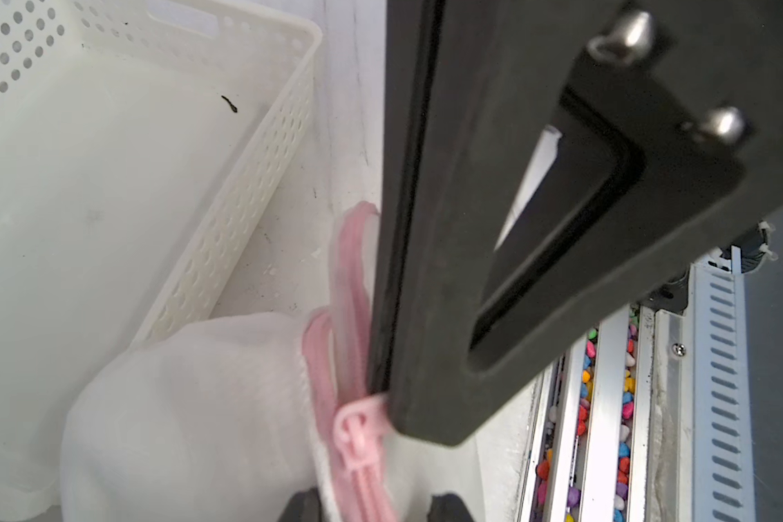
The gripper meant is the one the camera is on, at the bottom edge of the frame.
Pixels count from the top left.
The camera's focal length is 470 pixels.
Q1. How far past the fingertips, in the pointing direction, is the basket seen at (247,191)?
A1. 0.245 m.

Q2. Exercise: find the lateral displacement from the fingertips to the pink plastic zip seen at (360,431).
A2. Left by 0.004 m.

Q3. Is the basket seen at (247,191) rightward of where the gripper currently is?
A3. No.

